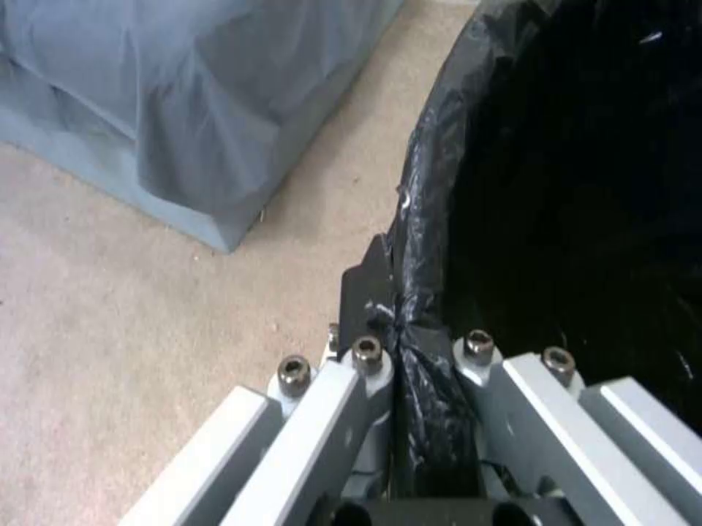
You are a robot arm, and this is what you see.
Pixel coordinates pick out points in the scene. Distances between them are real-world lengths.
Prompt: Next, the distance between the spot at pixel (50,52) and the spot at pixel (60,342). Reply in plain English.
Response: Straight line: 33.0 centimeters.

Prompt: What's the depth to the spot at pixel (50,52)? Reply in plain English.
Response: I'd estimate 45.6 centimeters.

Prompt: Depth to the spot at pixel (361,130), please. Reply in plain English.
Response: I'd estimate 72.2 centimeters.

